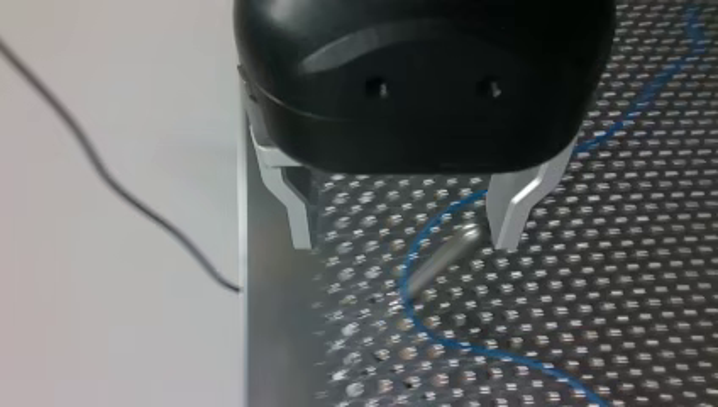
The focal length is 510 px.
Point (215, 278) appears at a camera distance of 366 mm.
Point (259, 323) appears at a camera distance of 358 mm.
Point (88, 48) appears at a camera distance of 413 mm.
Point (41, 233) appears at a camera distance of 357 mm.
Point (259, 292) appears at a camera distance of 365 mm.
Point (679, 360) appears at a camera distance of 395 mm.
